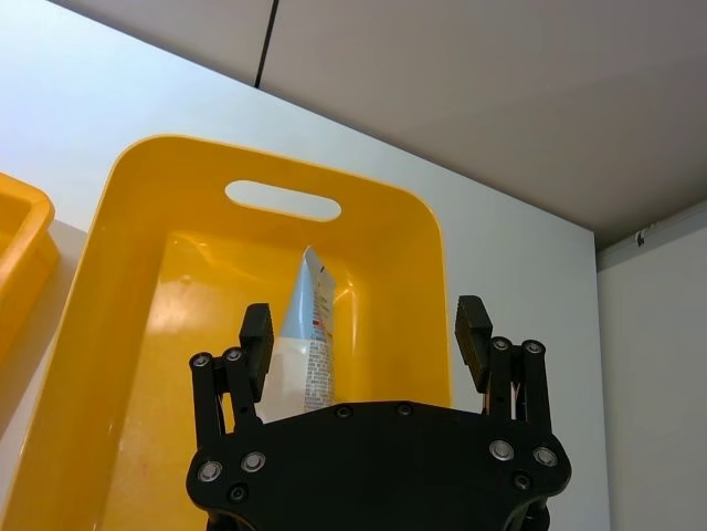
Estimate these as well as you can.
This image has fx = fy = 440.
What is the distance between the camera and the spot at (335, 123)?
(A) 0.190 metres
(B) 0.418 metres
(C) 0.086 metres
B
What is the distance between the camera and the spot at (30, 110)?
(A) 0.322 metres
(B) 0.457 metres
A
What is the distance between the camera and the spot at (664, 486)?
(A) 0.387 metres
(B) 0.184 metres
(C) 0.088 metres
A
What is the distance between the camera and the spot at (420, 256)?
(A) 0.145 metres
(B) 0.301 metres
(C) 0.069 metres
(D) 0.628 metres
B
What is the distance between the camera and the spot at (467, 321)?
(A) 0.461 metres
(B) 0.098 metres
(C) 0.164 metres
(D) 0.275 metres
C
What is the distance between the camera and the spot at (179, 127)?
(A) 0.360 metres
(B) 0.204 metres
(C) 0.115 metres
A
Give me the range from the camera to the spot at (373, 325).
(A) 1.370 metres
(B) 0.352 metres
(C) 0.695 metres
B
